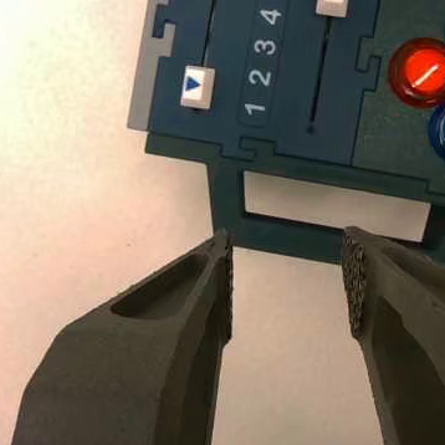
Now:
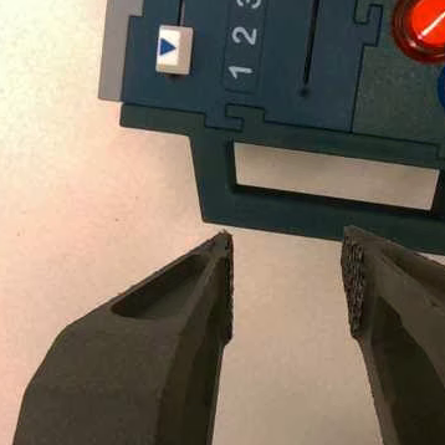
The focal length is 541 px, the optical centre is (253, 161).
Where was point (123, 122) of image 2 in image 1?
[148, 149]
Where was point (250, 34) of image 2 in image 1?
[265, 76]
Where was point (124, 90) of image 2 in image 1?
[151, 120]
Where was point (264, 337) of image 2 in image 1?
[262, 364]
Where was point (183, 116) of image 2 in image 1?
[202, 146]
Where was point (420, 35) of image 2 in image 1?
[414, 84]
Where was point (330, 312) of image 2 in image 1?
[325, 341]
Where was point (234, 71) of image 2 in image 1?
[249, 108]
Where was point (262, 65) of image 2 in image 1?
[274, 104]
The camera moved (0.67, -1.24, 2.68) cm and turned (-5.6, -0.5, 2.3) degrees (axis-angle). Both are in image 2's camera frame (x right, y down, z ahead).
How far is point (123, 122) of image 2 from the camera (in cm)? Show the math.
Same point in image 1: (148, 149)
Lens distortion: small
With the camera's turn undone = (148, 149) rotated by (5.6, 0.5, -2.3) degrees = (151, 100)
Shift in x = 151 - 123 = 28 px
Pixels from centre = 151 - 253 = -102 px
Depth = (focal length * move right - pixels from centre * move ahead) / shift = (541 * 0.67 - (-102) * 2.68) / 28 = (362.47 - (-273.36)) / 28 = 635.83 / 28 = 22.7 cm
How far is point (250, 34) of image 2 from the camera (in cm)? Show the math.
Same point in image 1: (265, 76)
Lens distortion: small
With the camera's turn undone = (265, 76) rotated by (5.6, 0.5, -2.3) degrees = (265, 20)
Shift in x = 265 - 250 = 15 px
Pixels from centre = 265 - 253 = 12 px
Depth = (focal length * move right - pixels from centre * move ahead) / shift = (541 * 0.67 - 12 * 2.68) / 15 = (362.47 - 32.16) / 15 = 330.31 / 15 = 22.0 cm
